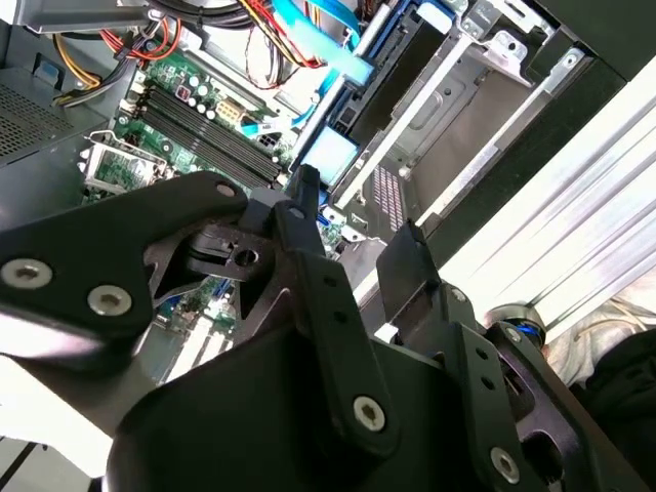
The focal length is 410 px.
Input: What's the camera depth reading for the surface at (25,83)?
A. 22 centimeters
B. 35 centimeters
Output: B. 35 centimeters
Input: In this picture, how far from the camera is the surface at (337,156)?
A. 22 centimeters
B. 10 centimeters
Output: A. 22 centimeters
Input: Range to the surface at (651,196)?
A. 58 centimeters
B. 37 centimeters
C. 23 centimeters
Output: B. 37 centimeters
Input: How far does the surface at (113,314) lie from the point of view of this shot?
A. 6 centimeters
B. 23 centimeters
C. 12 centimeters
D. 3 centimeters
Output: A. 6 centimeters
Input: At what distance from the camera does the surface at (571,240) appear?
A. 40 centimeters
B. 22 centimeters
Output: A. 40 centimeters
Input: I need to know which is nearer the camera, the surface at (519,256) or the surface at (613,33).
A. the surface at (613,33)
B. the surface at (519,256)
Output: A. the surface at (613,33)
